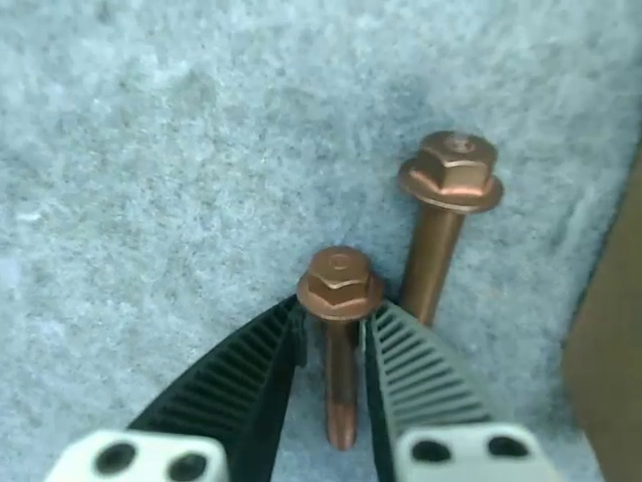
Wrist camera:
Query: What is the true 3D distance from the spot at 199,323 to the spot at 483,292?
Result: Approximately 3.1 inches.
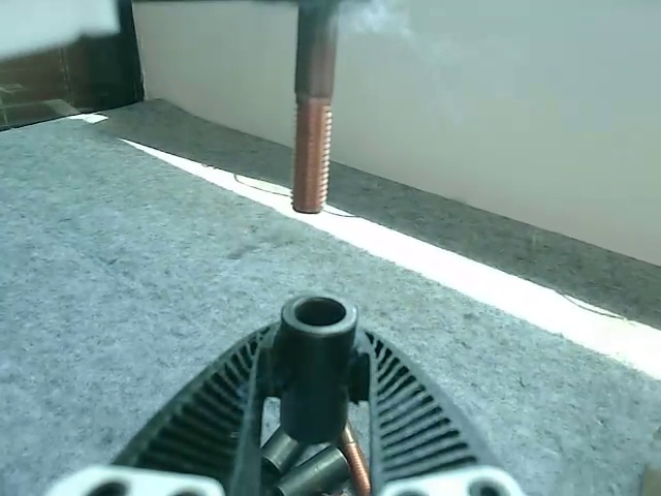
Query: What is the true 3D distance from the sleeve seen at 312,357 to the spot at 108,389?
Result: Approximately 8.1 inches.
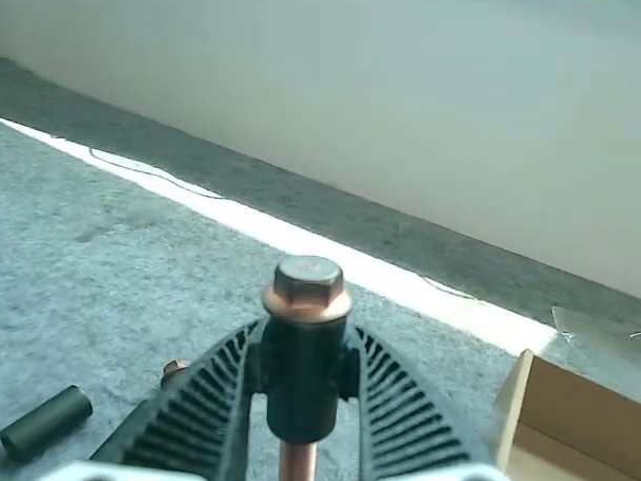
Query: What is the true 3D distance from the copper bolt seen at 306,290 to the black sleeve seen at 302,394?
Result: Approximately 1.1 inches.
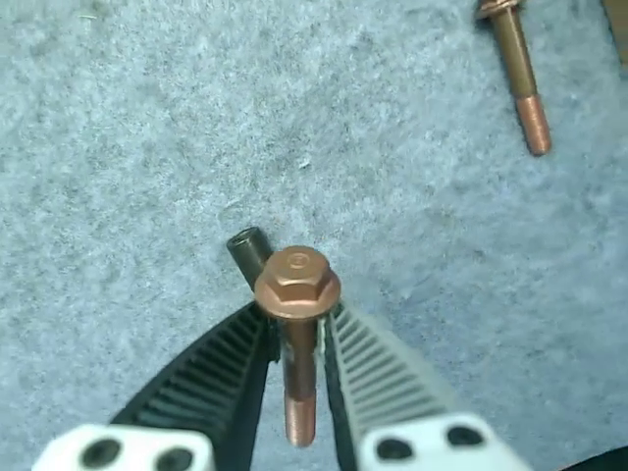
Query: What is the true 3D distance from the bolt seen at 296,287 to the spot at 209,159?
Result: Approximately 5.0 inches.
